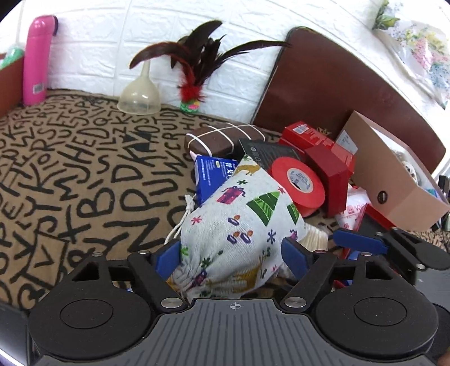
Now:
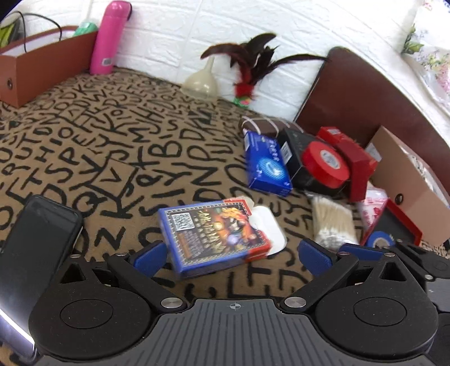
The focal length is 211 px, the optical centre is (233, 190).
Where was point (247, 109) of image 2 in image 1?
[197, 114]
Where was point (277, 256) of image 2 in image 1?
hidden
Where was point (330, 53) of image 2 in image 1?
[289, 36]
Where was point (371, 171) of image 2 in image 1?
[349, 175]
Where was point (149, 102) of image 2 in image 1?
[80, 133]
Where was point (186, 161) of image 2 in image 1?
[120, 218]
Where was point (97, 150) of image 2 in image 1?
[26, 221]
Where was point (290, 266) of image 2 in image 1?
hidden
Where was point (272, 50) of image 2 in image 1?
[217, 41]
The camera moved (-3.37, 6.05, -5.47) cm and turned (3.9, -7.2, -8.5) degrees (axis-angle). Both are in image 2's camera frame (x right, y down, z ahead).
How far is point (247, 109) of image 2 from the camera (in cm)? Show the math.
Match in image 1: (197, 114)
Lens distortion: too large to triangulate
Estimated depth ≈ 48.6 cm
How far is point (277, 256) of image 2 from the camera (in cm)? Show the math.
Match in image 1: hidden, so can't triangulate
Estimated depth ≈ 20.4 cm
